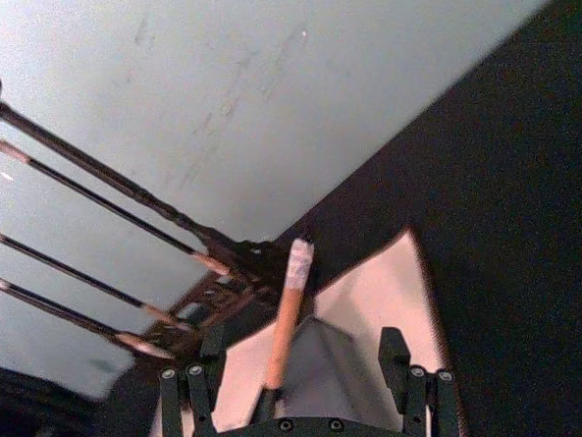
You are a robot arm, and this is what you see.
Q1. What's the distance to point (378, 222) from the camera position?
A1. Approximately 39 centimeters

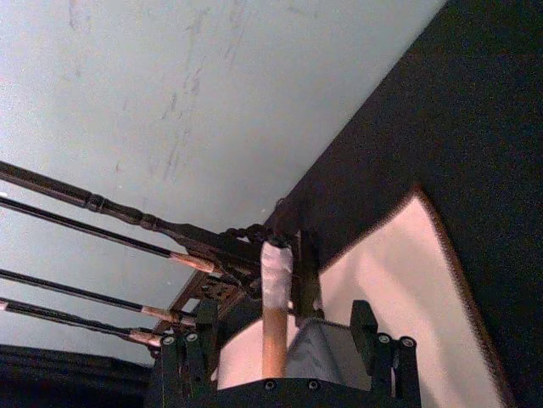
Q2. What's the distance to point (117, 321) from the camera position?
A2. Approximately 80 centimeters

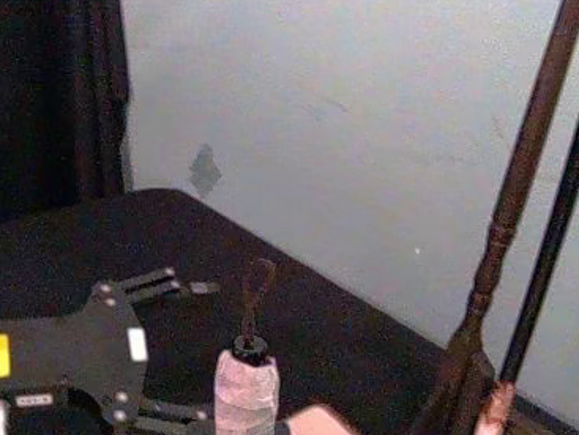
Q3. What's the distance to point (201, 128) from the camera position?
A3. Approximately 78 centimeters

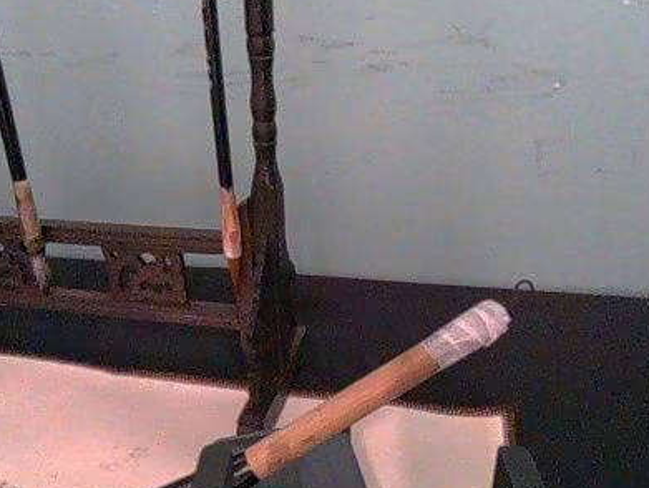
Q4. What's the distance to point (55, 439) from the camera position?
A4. Approximately 36 centimeters

